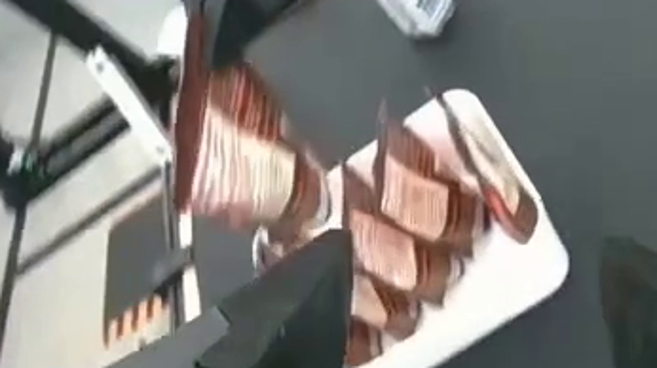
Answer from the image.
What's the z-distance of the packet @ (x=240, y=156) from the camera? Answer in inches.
Roughly 9.0 in

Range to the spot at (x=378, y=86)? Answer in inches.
Roughly 23.3 in

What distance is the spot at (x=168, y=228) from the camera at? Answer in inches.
Roughly 27.1 in

